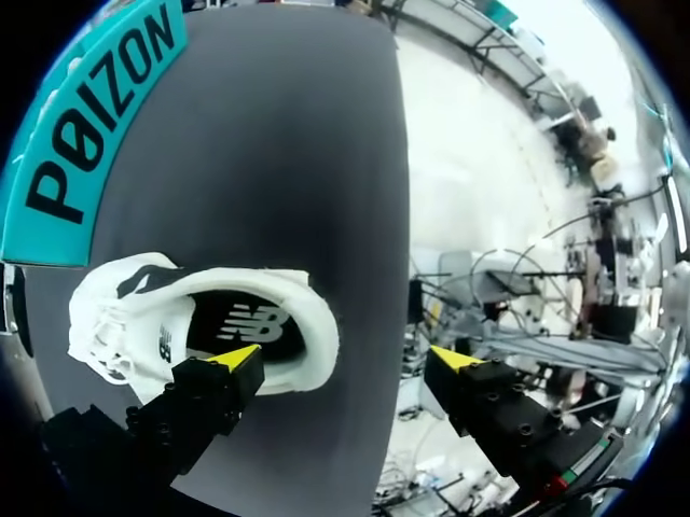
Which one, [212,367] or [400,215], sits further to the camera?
[400,215]

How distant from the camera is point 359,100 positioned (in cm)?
24.8

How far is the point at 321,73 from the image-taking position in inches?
9.27

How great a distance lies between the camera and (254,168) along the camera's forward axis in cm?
20.7

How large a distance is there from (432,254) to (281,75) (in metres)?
0.973

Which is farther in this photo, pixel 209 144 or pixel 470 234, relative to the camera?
pixel 470 234

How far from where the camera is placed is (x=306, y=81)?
0.229m

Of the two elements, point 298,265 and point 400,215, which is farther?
point 400,215

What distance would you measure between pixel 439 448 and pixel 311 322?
1.814 metres

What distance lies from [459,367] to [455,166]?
1495mm

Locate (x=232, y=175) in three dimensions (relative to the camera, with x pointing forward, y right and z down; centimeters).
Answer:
(20.0, -11.6, -9.1)

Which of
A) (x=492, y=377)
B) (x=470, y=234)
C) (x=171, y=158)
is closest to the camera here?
(x=492, y=377)

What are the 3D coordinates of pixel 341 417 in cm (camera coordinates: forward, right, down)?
(21.6, -0.5, 17.4)

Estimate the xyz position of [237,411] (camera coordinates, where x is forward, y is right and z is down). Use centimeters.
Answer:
(7.0, -4.4, 6.0)

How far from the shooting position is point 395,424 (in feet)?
3.453

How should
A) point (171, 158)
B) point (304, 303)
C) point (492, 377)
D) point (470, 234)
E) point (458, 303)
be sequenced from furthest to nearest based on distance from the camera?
point (470, 234) > point (458, 303) > point (171, 158) > point (304, 303) > point (492, 377)

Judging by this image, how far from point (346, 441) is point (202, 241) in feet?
0.907

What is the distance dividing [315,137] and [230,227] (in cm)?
13.6

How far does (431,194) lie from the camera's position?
3.780 ft

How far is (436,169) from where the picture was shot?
3.890ft

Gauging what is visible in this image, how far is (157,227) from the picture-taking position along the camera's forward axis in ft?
0.571

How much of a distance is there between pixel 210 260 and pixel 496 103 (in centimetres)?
274.7

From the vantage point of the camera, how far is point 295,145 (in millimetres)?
221
